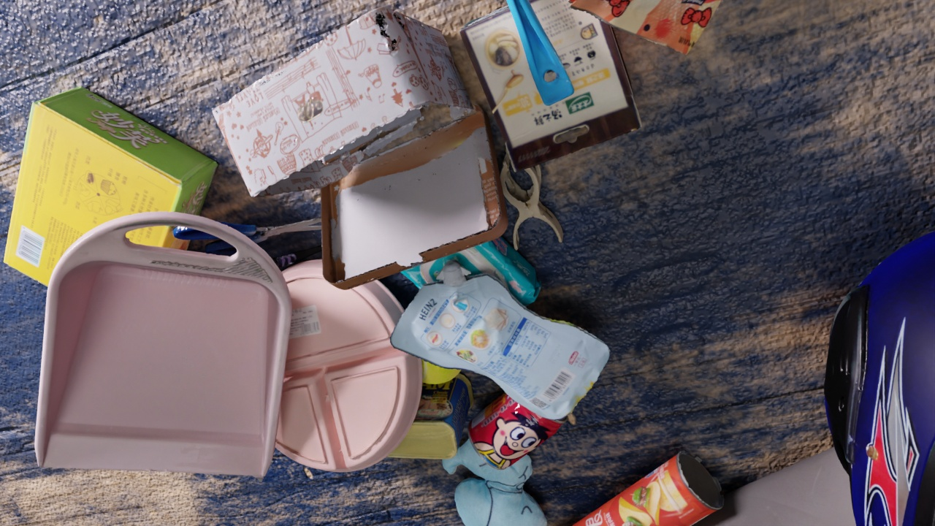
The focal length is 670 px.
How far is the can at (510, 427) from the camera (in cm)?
72.6
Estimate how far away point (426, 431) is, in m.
0.71
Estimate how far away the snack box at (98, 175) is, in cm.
69.5
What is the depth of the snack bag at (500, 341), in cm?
64.2
